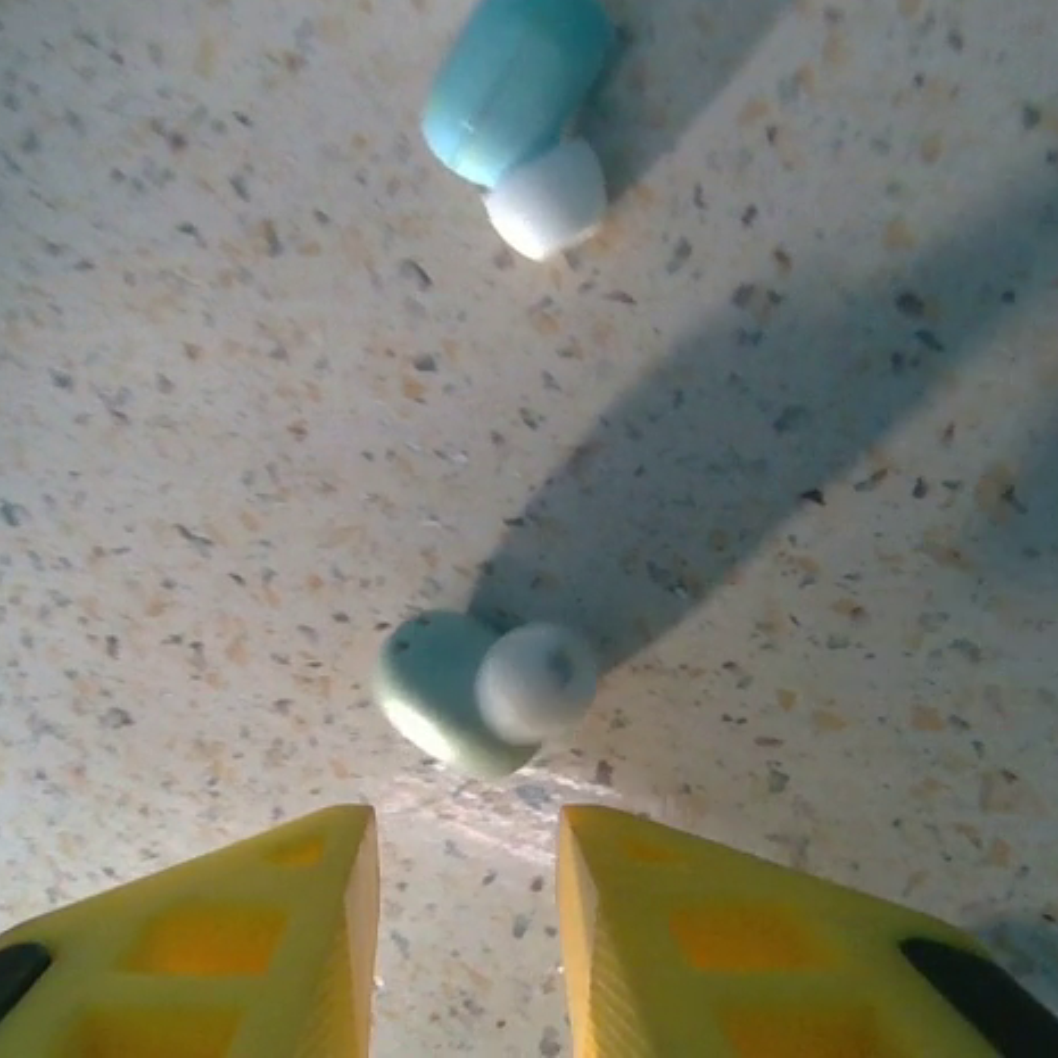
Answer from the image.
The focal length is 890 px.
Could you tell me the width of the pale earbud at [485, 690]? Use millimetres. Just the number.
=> 14
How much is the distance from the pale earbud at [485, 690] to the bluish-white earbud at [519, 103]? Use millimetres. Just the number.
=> 60
